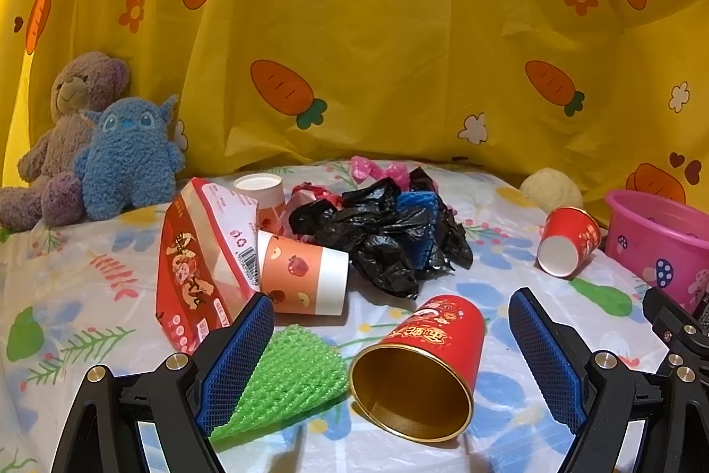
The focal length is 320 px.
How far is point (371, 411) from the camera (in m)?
0.169
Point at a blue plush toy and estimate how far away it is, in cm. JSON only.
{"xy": [129, 164], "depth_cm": 35.9}
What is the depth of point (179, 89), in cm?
45.8
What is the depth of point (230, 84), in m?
0.443
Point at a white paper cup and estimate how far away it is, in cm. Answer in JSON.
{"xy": [303, 277], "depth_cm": 22.9}
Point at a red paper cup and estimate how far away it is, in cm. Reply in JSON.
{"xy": [571, 232], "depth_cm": 32.3}
